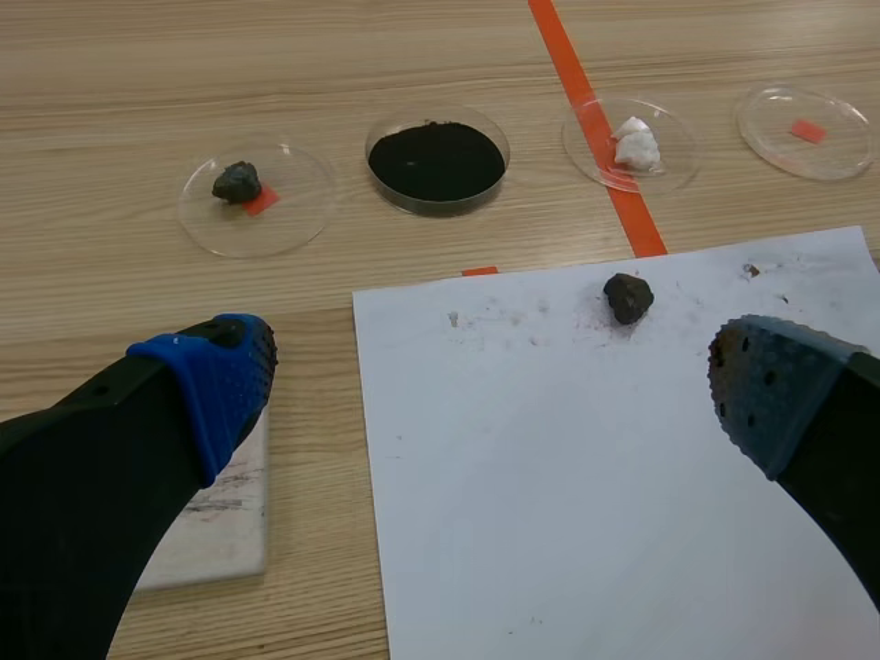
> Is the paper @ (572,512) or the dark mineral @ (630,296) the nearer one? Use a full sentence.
Out of the paper @ (572,512) and the dark mineral @ (630,296), closest to the camera is the paper.
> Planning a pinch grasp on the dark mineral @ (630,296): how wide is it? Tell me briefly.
Edge to edge, the dark mineral @ (630,296) spans 0.023 meters.
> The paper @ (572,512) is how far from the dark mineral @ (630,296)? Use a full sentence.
As the crow flies, the dark mineral @ (630,296) to the paper @ (572,512) is 0.112 meters.
